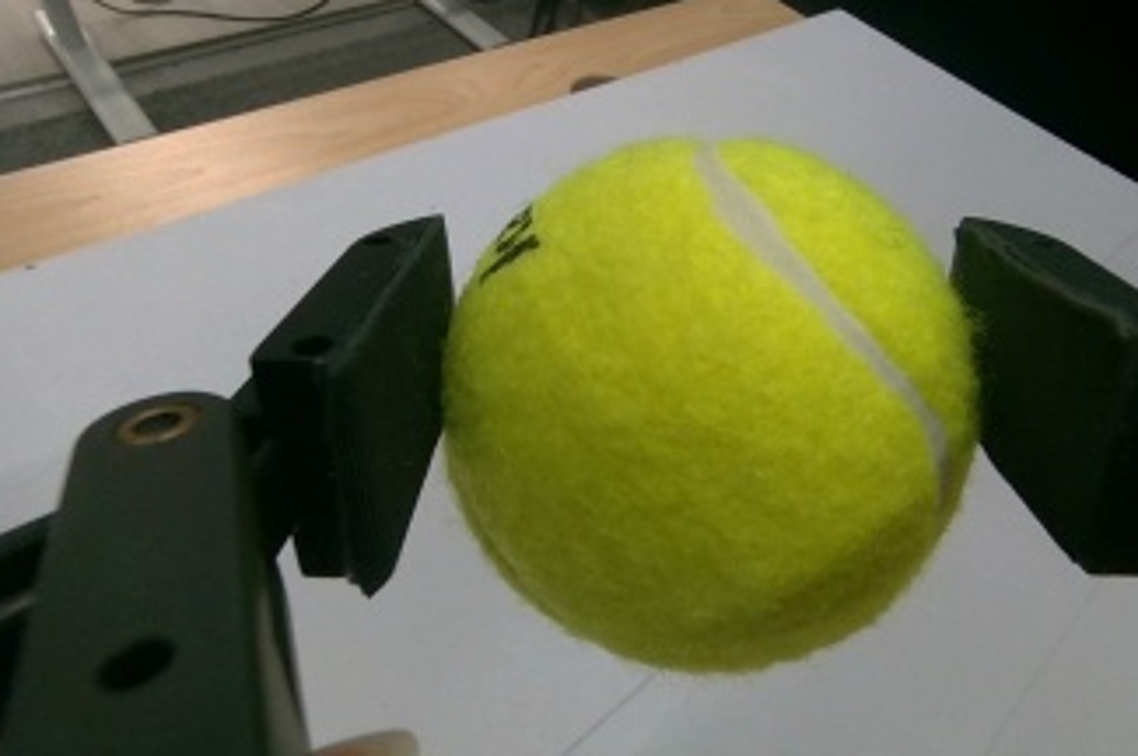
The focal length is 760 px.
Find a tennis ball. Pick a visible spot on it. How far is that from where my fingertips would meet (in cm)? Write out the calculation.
Where the fingertips would meet: pixel (684, 303), depth: about 10.8 cm
Tennis ball: pixel (712, 397), depth: about 6.4 cm
Forward = object depth - fingertip depth = 6.4 - 10.8 = -4.4 cm
Right of the fingertips: about 0.0 cm
Down from the fingertips: about 1.0 cm
Total distance = sqrt(forward^2 + right^2 + down^2) = sqrt((-4.4)^2 + 0.0^2 + 1.0^2) = 4.5 cm
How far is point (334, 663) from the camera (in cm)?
24.0
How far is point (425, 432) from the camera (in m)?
0.086
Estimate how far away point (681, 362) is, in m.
0.064
